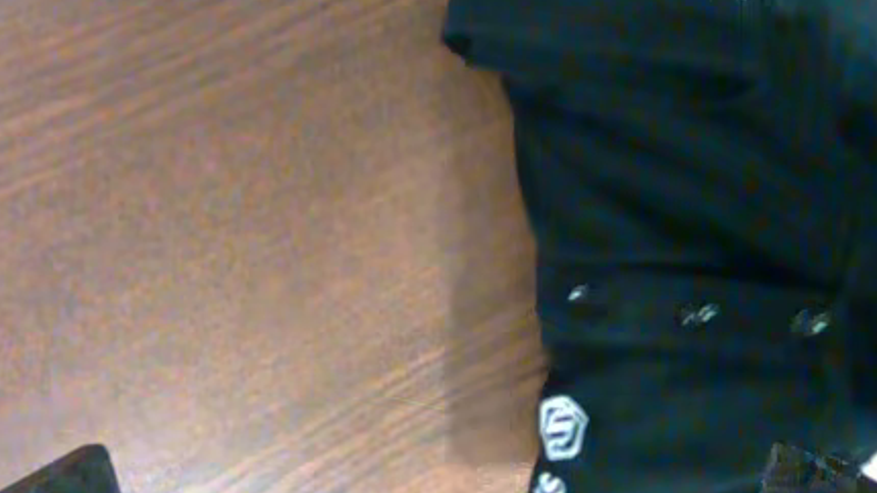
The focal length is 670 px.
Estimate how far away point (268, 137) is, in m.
0.255
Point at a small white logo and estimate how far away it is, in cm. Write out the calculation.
Pixel: (563, 422)
Edge pixels: (563, 396), (563, 459)
Size in pixels = 459 - 396 = 63 px
Actual size ≈ 2.4 cm
Distance = focal length · actual size / size in pixels = 670 · 2.4 / 63 = 25.5 cm
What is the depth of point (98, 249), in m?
0.251
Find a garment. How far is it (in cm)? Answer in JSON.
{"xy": [741, 151], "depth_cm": 23.9}
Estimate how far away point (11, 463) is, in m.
0.259
